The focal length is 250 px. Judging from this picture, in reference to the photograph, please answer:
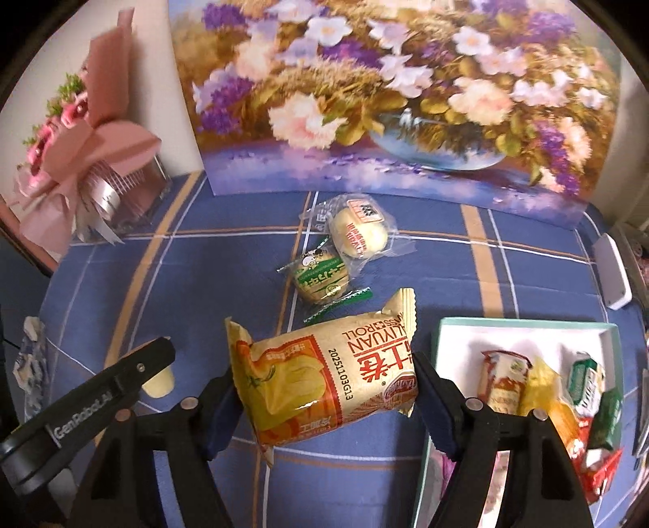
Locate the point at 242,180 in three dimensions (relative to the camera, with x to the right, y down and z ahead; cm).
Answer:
(-11.9, -14.6, 31.0)

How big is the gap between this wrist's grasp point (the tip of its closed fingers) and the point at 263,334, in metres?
0.12

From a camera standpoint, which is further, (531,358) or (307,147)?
(307,147)

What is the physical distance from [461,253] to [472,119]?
15.9cm

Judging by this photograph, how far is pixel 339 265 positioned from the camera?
233 millimetres

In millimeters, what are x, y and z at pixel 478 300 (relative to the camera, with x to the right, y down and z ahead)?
(155, 15, 225)

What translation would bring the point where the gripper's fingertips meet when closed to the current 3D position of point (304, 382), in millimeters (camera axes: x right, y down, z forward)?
(-10, -2, -45)

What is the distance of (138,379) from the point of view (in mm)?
102

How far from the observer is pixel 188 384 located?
0.21 metres

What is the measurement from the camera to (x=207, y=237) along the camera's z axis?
11.62 inches

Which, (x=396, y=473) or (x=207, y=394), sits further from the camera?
(x=396, y=473)

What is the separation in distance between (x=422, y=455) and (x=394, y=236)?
199 mm

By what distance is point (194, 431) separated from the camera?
0.06 m

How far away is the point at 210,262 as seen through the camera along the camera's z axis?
0.28 metres

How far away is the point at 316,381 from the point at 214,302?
204mm

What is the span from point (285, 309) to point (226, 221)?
0.522 ft

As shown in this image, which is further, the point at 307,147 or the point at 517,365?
the point at 307,147

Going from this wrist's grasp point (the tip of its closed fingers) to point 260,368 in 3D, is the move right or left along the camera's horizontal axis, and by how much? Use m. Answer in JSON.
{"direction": "left", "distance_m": 0.027}

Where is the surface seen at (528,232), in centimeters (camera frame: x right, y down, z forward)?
(27.9, -7.4, 26.0)

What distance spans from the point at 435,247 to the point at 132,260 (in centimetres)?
42.1

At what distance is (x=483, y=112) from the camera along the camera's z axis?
18.7cm

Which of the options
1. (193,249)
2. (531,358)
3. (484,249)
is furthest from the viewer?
(193,249)

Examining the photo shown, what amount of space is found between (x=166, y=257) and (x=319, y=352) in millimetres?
298

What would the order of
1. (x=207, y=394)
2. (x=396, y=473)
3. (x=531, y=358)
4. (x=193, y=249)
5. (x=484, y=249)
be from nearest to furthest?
(x=207, y=394) < (x=396, y=473) < (x=531, y=358) < (x=484, y=249) < (x=193, y=249)

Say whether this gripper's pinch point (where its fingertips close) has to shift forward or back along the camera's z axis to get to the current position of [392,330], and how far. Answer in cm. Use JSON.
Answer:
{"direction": "back", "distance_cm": 2.6}

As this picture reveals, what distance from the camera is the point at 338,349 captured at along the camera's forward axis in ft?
0.31

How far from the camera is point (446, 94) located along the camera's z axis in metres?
0.18
